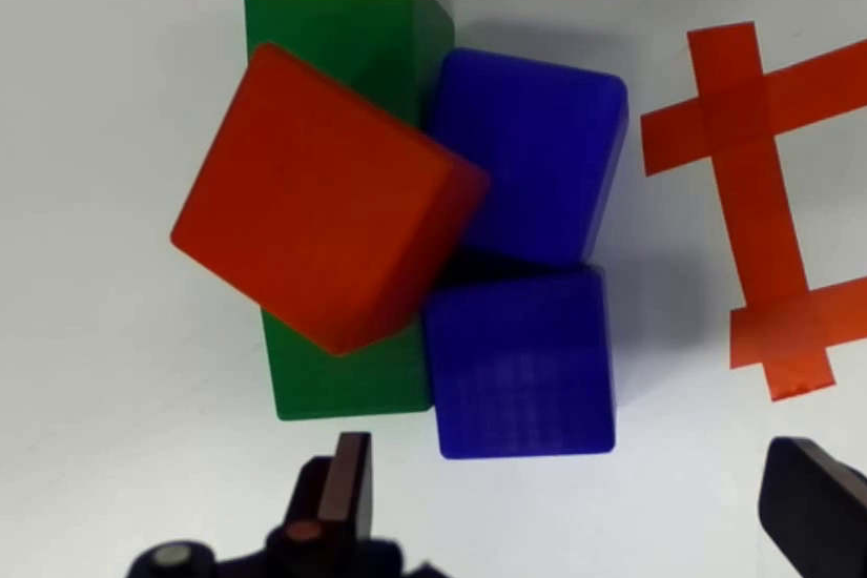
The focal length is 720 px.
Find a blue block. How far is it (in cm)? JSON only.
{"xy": [525, 117], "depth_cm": 18.6}
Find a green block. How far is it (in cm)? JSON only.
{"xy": [372, 38], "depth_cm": 19.3}
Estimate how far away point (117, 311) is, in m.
0.290
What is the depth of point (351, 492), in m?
0.130
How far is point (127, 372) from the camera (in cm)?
29.3
